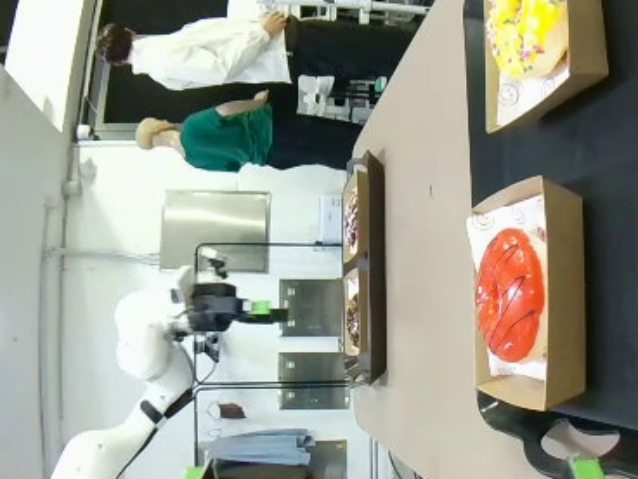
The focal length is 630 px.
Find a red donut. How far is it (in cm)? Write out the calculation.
Position in the image: (510, 276)
Edge pixels: (510, 229), (510, 361)
Size in pixels = 361 - 229 = 132 px
Actual size ≈ 8.7 cm
Depth = focal length · actual size / size in pixels = 630 · 8.7 / 132 = 41.5 cm
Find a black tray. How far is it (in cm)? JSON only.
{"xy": [630, 143], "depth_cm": 32.7}
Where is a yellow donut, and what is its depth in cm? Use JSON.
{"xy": [526, 21], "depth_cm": 37.7}
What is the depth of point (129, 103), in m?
4.207
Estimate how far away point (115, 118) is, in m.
4.183
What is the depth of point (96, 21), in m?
3.724
